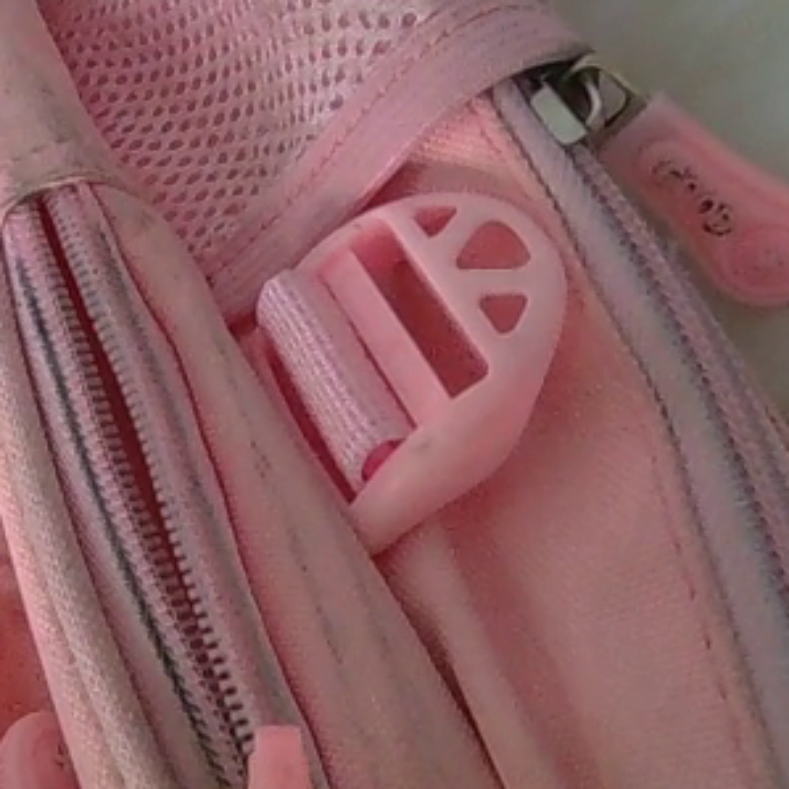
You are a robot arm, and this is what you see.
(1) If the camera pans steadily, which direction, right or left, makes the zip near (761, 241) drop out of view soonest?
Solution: left
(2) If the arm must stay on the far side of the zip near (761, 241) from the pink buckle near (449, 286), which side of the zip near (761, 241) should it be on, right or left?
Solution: right
